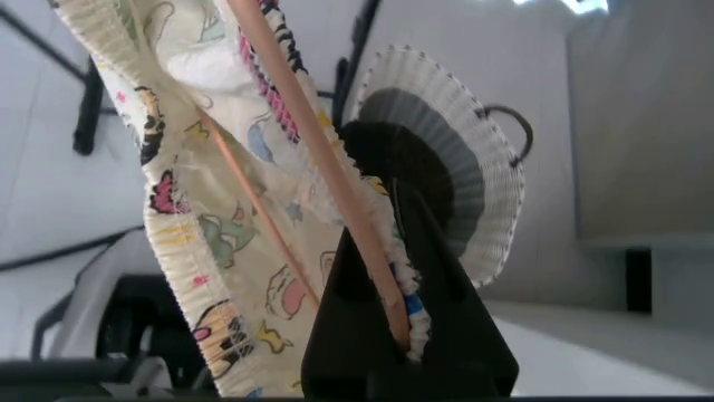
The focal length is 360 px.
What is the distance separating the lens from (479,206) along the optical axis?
0.849 metres

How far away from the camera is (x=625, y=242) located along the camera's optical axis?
1008 mm

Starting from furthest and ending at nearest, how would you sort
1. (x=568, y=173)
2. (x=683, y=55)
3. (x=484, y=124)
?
(x=568, y=173)
(x=683, y=55)
(x=484, y=124)

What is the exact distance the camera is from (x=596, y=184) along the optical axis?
1121mm

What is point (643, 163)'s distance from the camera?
99.5 centimetres

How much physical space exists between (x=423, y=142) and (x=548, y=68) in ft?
2.088

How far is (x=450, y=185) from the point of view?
3.183ft

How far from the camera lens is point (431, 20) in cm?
119.5

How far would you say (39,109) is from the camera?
0.970 meters

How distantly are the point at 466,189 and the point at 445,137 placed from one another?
0.470 ft

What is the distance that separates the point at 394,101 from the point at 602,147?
28.84 inches

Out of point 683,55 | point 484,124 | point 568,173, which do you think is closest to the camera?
point 484,124

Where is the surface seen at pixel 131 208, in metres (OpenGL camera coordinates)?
(-0.631, -0.020, -1.004)

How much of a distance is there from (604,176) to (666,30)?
0.430m

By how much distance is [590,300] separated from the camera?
44.95 inches

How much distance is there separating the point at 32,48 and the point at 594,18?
173.5cm

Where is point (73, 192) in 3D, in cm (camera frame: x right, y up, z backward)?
(-77.8, 2.4, -97.5)

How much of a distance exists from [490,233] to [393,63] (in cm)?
41.7

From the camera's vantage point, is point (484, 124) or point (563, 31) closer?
point (484, 124)

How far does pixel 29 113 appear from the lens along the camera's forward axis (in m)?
0.965

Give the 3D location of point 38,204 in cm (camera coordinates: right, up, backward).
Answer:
(-85.9, -1.0, -95.6)

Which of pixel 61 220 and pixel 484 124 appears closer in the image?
pixel 484 124
